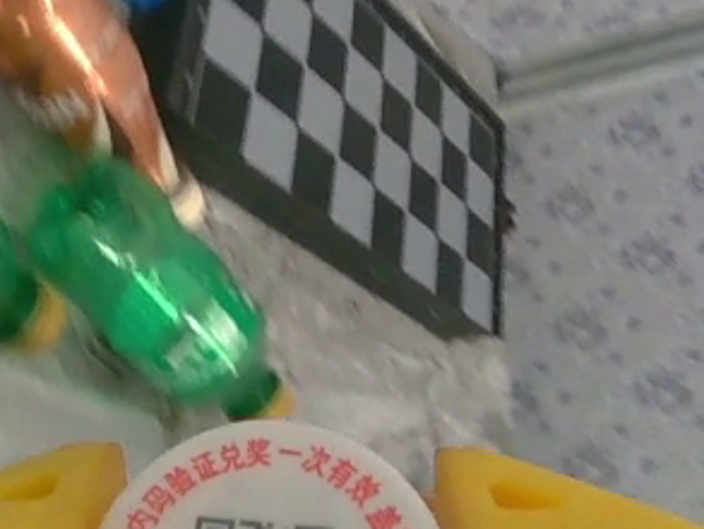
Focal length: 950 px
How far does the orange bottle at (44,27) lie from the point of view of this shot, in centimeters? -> Approximately 35.3 centimeters
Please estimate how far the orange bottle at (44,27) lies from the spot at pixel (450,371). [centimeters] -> Approximately 44.0 centimeters
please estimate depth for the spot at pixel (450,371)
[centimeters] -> Approximately 71.2 centimeters
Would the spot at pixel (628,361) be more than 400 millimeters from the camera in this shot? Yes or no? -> Yes
